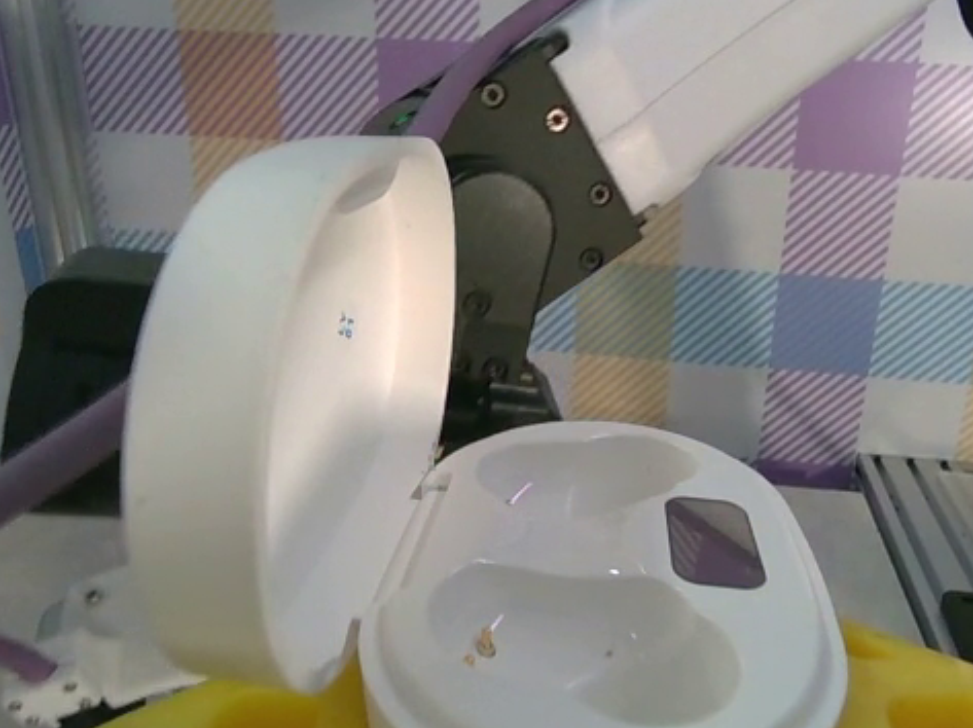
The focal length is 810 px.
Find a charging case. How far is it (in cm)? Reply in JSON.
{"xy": [583, 609], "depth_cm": 6.4}
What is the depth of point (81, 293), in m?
0.188
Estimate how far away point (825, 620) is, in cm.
6.6
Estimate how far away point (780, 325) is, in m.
0.711
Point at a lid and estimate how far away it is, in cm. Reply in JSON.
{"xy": [336, 340], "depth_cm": 7.8}
